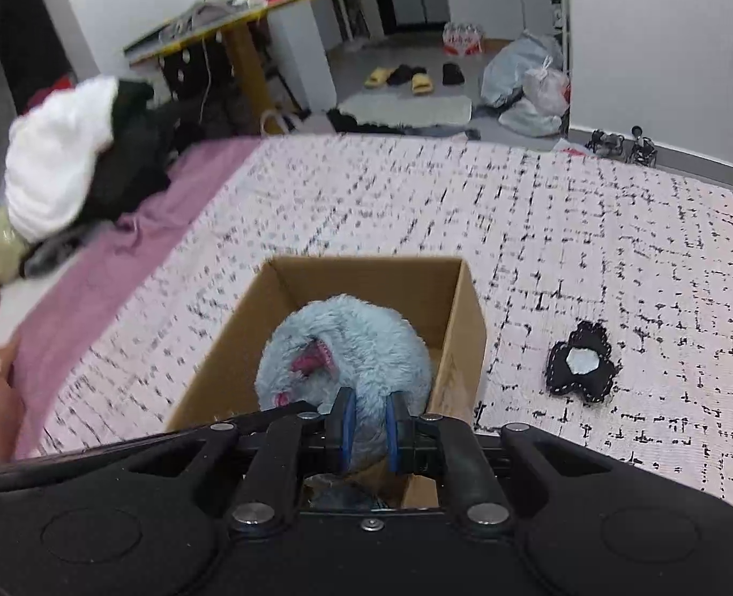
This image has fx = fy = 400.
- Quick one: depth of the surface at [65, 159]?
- Approx. 21.8 inches
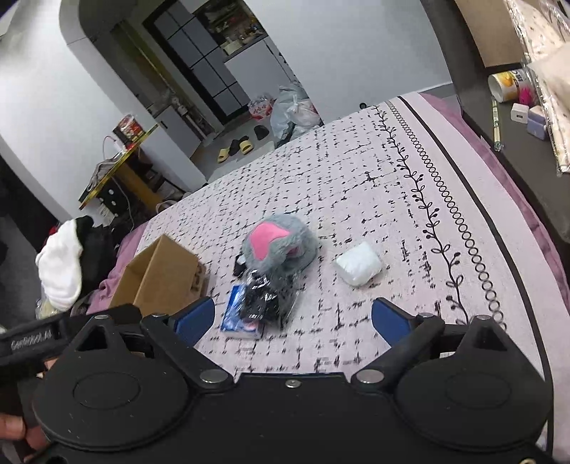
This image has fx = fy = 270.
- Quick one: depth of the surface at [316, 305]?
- Approx. 11.3 inches
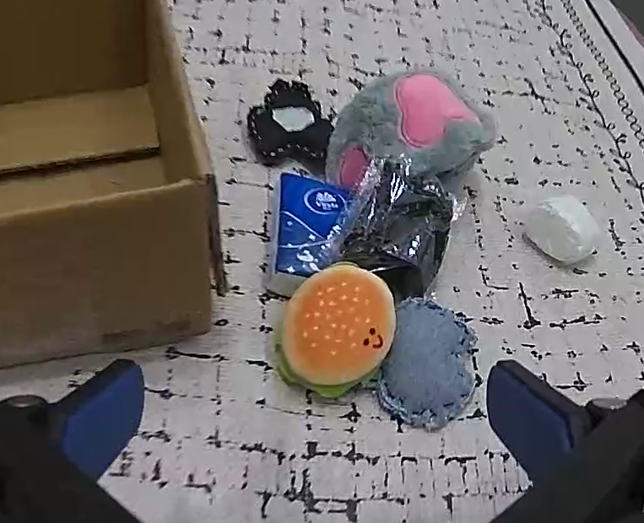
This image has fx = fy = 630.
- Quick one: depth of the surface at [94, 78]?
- Approx. 13.5 inches
